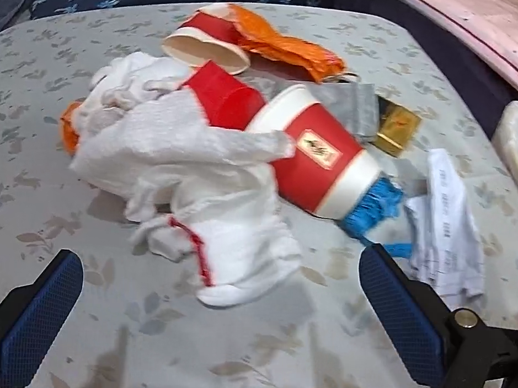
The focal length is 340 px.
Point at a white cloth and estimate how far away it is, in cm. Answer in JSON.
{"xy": [163, 153], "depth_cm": 17.0}
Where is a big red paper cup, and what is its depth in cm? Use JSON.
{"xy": [328, 173], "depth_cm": 20.5}
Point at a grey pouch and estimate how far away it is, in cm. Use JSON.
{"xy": [353, 103], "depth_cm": 27.2}
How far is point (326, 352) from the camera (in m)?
0.158
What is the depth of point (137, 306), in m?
0.180
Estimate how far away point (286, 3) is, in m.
0.760
